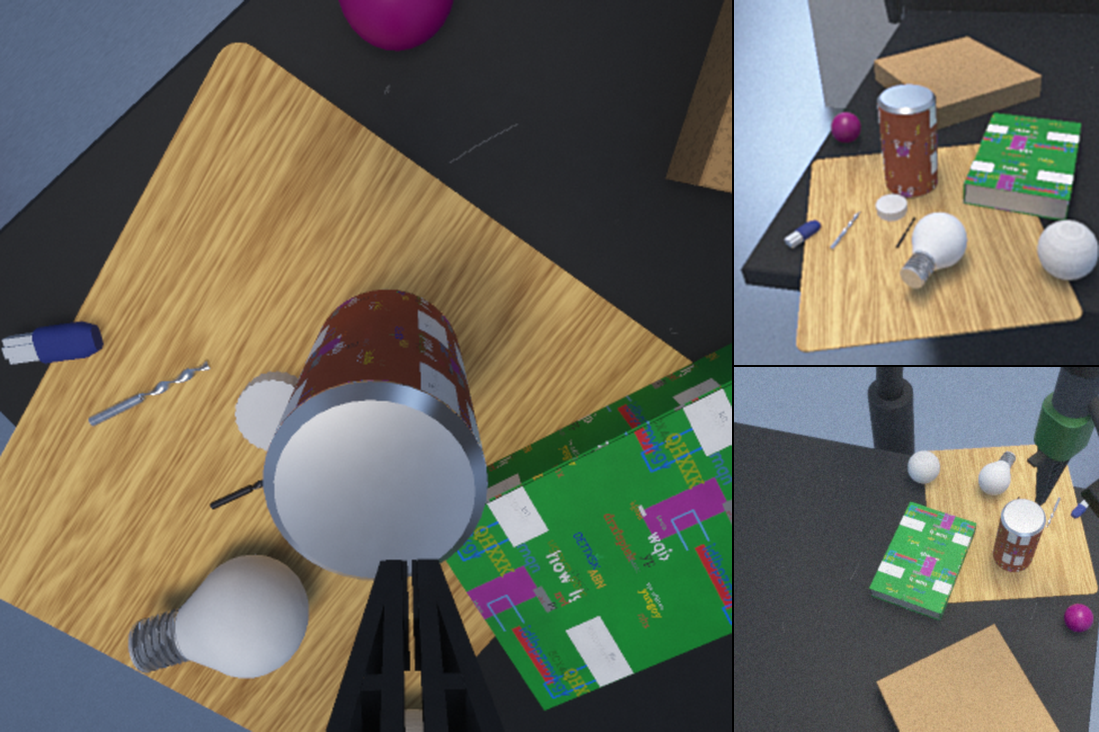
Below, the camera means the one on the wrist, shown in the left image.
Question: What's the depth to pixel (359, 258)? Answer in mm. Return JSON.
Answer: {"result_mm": 297}

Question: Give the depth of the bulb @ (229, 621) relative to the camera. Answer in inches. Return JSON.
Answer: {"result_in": 11.9}

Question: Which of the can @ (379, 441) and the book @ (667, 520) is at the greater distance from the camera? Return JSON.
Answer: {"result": "book"}

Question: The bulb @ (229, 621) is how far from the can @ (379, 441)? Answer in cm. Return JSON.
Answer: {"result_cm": 15.8}

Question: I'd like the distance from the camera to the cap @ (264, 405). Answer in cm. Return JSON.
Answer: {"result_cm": 31.0}

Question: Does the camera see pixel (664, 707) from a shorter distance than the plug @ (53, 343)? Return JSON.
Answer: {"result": false}

